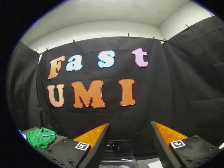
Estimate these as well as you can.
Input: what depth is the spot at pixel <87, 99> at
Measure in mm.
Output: approximately 933 mm
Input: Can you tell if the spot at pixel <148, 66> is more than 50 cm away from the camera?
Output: yes
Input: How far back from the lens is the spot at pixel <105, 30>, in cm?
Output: approximately 143.0 cm
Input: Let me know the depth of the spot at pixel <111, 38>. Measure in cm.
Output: approximately 117.3 cm
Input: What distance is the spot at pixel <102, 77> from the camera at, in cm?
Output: approximately 98.9 cm
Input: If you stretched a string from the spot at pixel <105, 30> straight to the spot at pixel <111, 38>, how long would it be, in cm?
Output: approximately 50.8 cm
